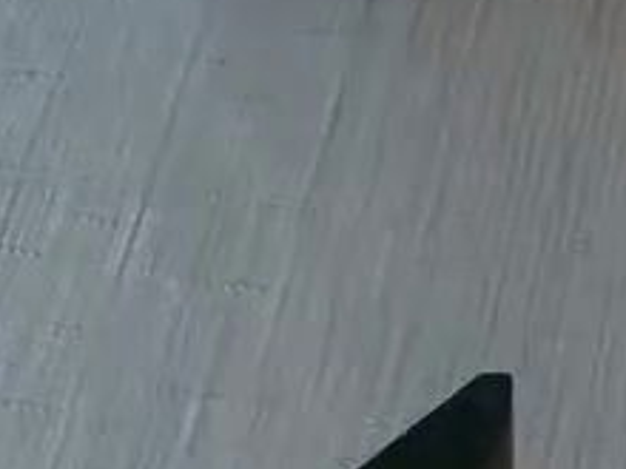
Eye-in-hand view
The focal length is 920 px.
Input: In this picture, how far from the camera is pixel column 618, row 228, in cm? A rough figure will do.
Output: Around 24 centimeters.
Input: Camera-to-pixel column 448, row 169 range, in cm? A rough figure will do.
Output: The camera is 26 centimeters from pixel column 448, row 169.
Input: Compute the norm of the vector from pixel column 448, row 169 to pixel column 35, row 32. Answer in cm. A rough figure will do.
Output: roughly 14 centimeters
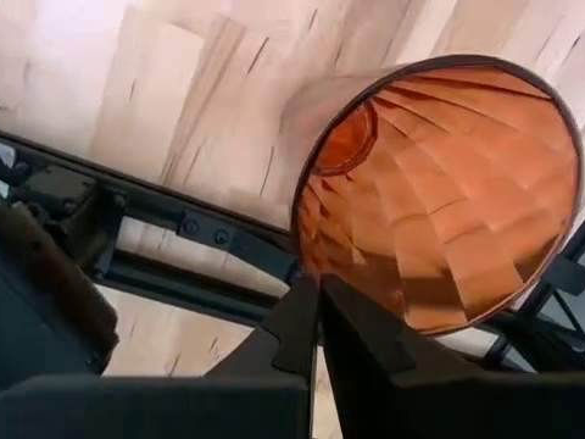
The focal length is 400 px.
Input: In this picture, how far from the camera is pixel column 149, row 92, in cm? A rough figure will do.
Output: Around 24 centimeters.
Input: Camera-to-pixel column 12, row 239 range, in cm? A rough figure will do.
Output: The camera is 12 centimeters from pixel column 12, row 239.
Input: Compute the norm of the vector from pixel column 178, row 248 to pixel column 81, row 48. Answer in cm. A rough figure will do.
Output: roughly 14 centimeters
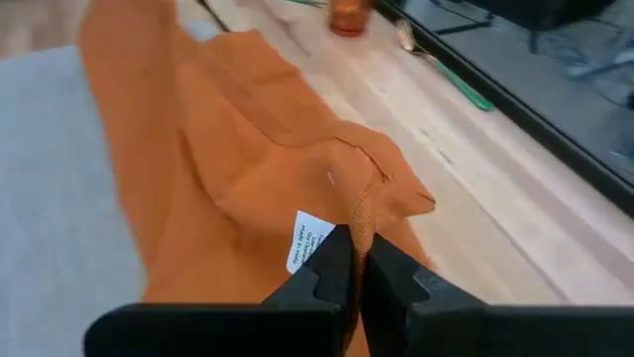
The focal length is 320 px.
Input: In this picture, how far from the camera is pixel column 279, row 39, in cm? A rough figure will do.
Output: Around 48 centimeters.
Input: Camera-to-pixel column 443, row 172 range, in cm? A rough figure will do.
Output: The camera is 35 centimeters from pixel column 443, row 172.
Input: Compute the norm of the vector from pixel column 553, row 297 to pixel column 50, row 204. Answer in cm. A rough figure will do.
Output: roughly 44 centimeters
